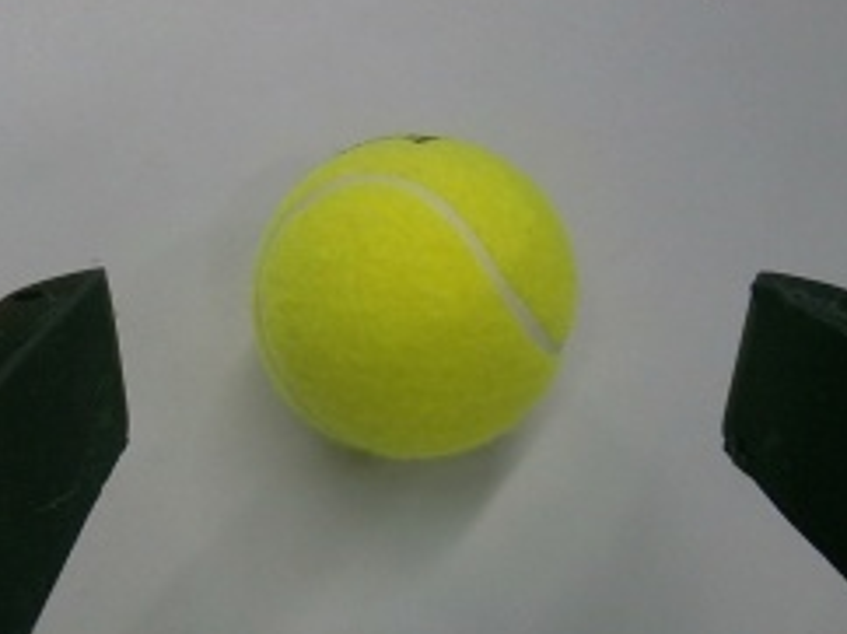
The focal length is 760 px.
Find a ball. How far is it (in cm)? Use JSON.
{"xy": [414, 295], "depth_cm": 13.1}
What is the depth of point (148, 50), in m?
0.217
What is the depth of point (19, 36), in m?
0.213
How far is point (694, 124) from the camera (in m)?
0.243
